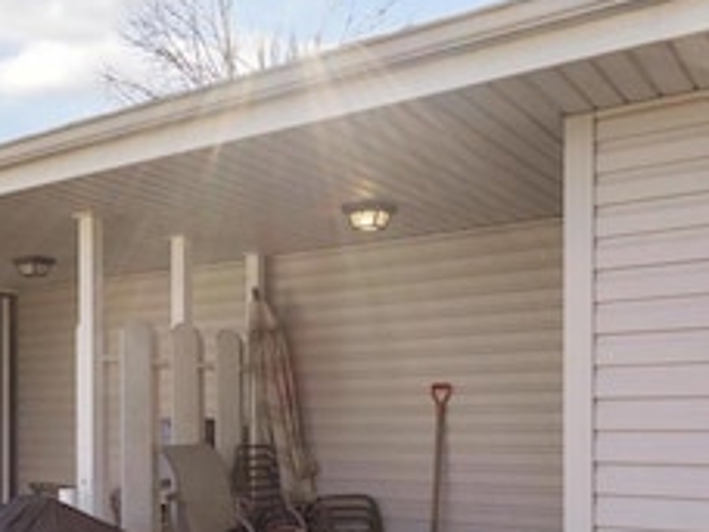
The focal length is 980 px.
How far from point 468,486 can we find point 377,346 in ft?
3.18

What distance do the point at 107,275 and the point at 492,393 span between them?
2.78 metres

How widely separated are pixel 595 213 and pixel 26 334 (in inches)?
194

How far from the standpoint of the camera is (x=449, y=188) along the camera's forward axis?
4904mm

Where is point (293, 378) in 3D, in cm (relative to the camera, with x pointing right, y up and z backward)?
(-37, -68, -602)

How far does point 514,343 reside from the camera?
224 inches

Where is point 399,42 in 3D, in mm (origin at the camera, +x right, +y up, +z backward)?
(111, 686, -3354)

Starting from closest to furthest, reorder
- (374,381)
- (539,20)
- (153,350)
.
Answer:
(539,20) < (153,350) < (374,381)

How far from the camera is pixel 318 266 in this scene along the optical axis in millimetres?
6229

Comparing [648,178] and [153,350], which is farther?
[153,350]

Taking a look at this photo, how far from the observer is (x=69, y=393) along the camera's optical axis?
697 cm

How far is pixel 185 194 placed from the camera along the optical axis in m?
4.63

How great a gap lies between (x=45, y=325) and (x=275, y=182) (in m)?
3.32

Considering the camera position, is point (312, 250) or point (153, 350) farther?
point (312, 250)

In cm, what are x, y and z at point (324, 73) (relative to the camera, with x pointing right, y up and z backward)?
(-12, 62, -345)

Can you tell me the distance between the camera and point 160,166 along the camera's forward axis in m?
4.08

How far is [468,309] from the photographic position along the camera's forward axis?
19.2 feet

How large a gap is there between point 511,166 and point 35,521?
2.49 metres

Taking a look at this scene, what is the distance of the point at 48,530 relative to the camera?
3645 mm

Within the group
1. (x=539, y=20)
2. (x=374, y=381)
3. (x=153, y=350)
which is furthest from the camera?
(x=374, y=381)

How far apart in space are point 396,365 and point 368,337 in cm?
25

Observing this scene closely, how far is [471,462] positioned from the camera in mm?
5721

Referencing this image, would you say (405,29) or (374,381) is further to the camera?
(374,381)
